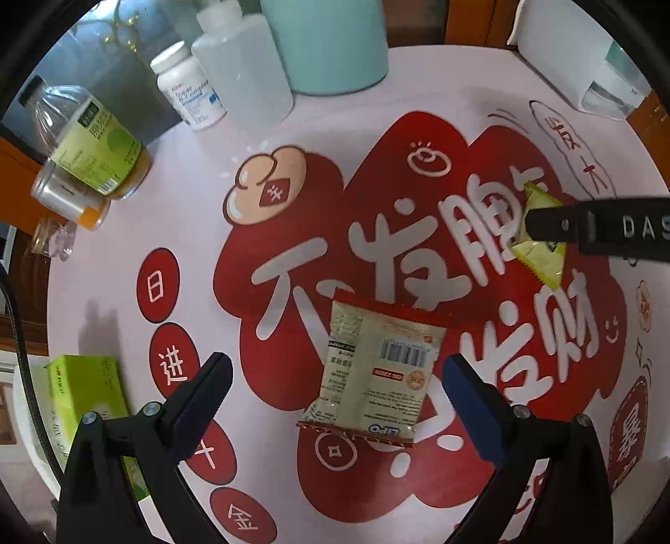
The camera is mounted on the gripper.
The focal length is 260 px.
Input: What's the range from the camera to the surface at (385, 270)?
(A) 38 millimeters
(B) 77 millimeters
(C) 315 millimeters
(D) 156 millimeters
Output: (D)
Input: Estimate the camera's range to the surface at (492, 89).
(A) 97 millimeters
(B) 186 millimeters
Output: (B)
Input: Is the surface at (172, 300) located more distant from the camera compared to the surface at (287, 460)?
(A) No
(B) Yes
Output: (B)
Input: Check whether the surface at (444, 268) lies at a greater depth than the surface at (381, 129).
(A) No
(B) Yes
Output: (A)
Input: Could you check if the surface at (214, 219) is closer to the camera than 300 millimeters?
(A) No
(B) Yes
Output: (B)
